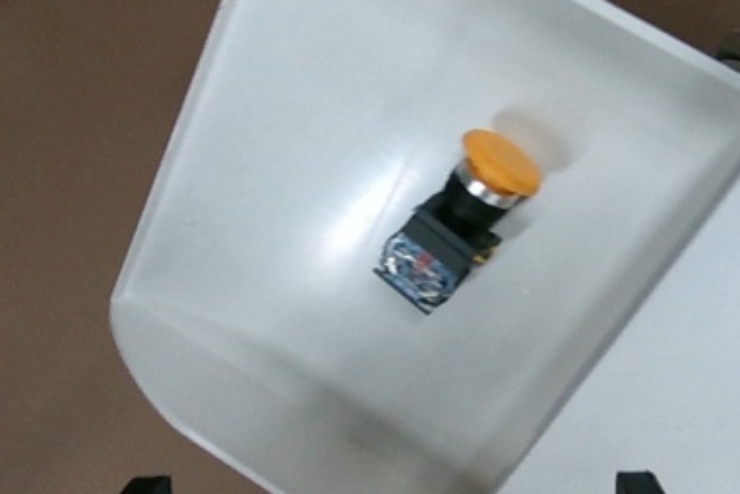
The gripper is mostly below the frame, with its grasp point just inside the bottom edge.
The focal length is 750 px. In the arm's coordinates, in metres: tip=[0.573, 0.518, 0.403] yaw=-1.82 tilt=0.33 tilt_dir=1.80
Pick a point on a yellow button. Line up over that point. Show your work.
Yellow button: pixel (502, 163)
Spot straight below the gripper: (540, 237)
Error right in the image ~ -0.012 m
Error up in the image ~ 0.039 m
Image right, in the arm's axes = (cos(yaw), sin(yaw)) = (cos(-1.82), sin(-1.82)) = (-0.247, -0.969)
Image up, in the arm's axes = (-sin(yaw), cos(yaw)) = (0.969, -0.247)
Move = error right * image right + error up * image up = -0.012 * (-0.247, -0.969) + 0.039 * (0.969, -0.247) = (0.041, 0.002) m
Goal = tip + move = (0.573, 0.518) + (0.041, 0.002) = (0.614, 0.520) m
Length of the move = sqrt(0.041**2 + 0.002**2) = 0.041 m
Already lined up (within 0.02 m)? 0.041 >= 0.02, so no
